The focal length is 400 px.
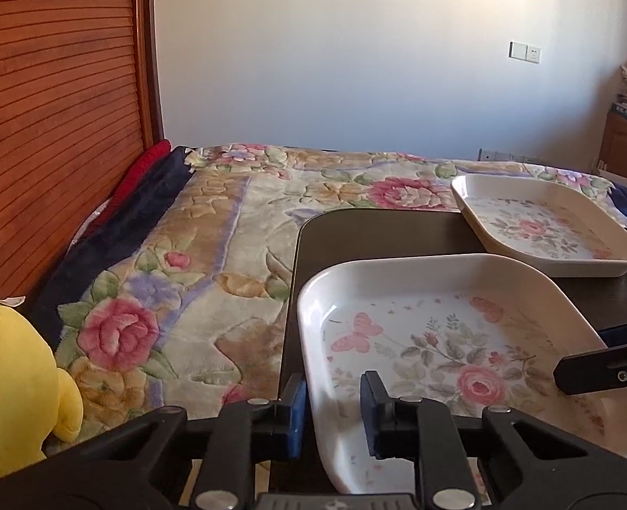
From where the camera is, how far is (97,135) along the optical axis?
2.457 ft

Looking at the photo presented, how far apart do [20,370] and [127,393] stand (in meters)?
0.154

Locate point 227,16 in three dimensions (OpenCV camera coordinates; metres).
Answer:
(-0.425, -1.150, 1.653)

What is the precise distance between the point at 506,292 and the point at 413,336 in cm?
7.0

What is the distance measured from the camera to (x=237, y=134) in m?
1.964

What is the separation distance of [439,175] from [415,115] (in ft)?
2.855

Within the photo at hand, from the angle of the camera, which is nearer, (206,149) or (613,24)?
(206,149)

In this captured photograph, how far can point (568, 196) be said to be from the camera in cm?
33.3

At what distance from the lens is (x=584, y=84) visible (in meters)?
1.653

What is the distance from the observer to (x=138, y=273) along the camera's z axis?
595 mm

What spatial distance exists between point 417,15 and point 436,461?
1992 mm

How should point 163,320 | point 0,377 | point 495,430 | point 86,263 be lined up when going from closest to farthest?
point 495,430
point 0,377
point 163,320
point 86,263

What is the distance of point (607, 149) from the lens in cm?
175.1

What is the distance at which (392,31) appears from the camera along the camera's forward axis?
166.0 centimetres

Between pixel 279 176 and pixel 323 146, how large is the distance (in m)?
0.970

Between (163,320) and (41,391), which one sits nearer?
(41,391)

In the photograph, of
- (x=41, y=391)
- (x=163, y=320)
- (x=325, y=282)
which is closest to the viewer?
(x=325, y=282)

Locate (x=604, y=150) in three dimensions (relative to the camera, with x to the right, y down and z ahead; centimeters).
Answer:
(162.4, -63.7, 177.7)

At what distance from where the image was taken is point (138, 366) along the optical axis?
0.468 m

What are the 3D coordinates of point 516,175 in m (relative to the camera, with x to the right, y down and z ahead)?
(0.642, -0.267, 1.150)

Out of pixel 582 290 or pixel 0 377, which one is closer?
pixel 582 290

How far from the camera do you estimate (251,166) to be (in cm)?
111.2

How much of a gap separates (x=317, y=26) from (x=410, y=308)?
1829 mm
